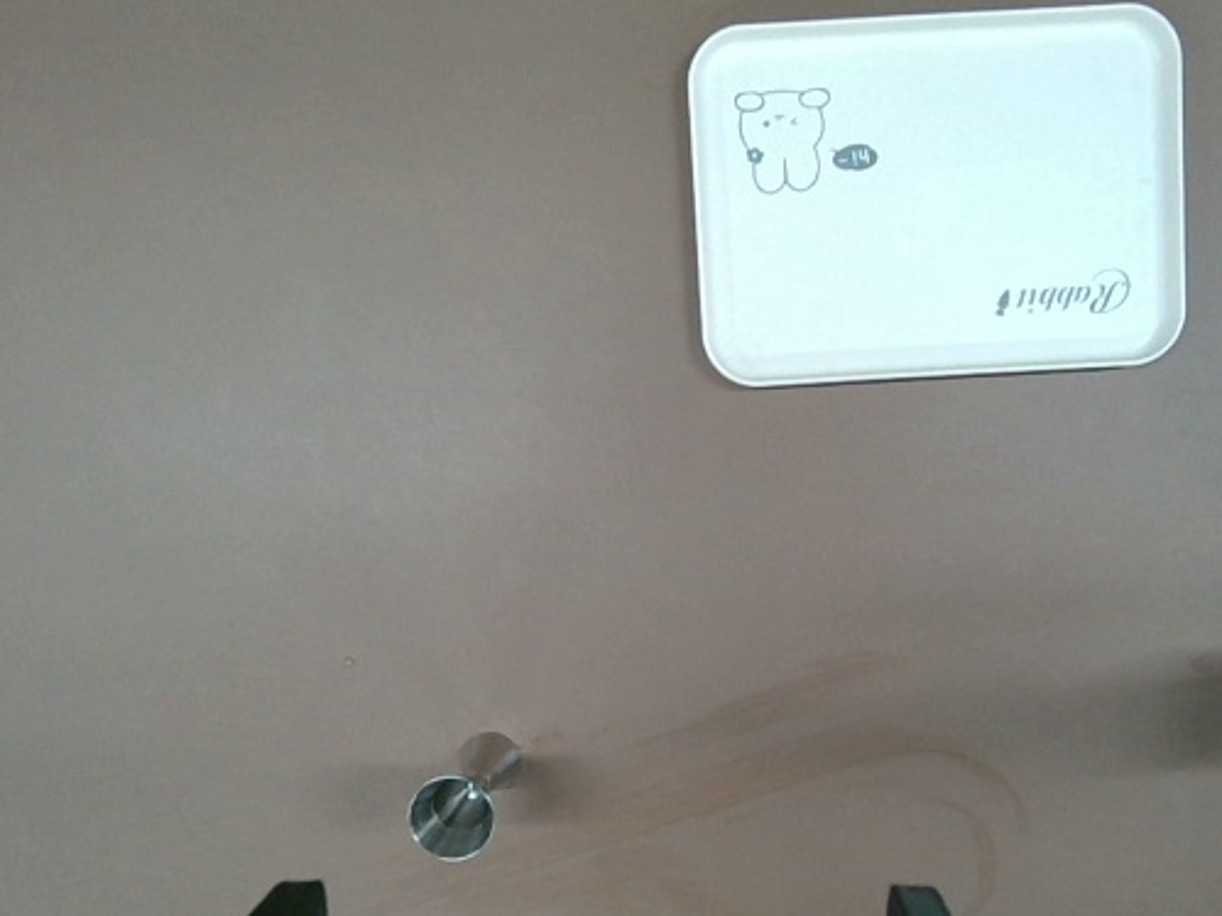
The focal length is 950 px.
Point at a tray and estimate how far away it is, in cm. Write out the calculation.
Pixel: (939, 194)
Edges: (697, 208), (1181, 181)
Size in the image = sqrt((1181 - 697)^2 + (208 - 181)^2) = 485 px
Actual size: about 31.0 cm
Depth = focal length * actual size / size in the image = 950 * 31.0 / 485 = 60.7 cm
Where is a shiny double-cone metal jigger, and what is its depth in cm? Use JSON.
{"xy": [449, 811], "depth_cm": 57.6}
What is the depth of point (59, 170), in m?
0.594
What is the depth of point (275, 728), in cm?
62.9
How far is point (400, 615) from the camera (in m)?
0.623
